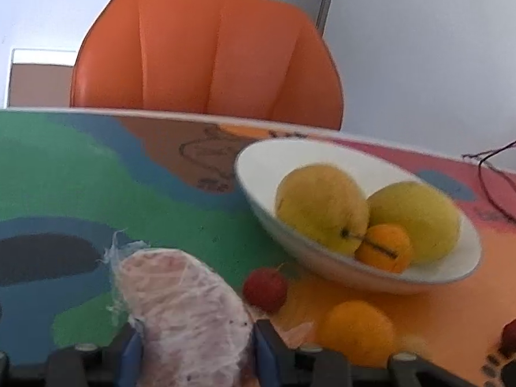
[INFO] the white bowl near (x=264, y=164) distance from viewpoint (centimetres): 34.3
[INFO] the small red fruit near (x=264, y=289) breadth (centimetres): 2.5
